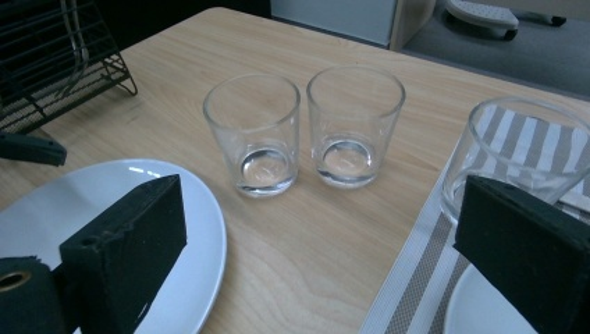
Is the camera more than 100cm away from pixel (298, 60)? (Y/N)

N.

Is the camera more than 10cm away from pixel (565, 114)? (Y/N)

Y.

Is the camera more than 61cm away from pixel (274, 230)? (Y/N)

N.

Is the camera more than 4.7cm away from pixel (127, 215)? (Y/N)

Y.

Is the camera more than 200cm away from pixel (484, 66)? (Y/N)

N.

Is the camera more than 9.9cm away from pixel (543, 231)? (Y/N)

N.

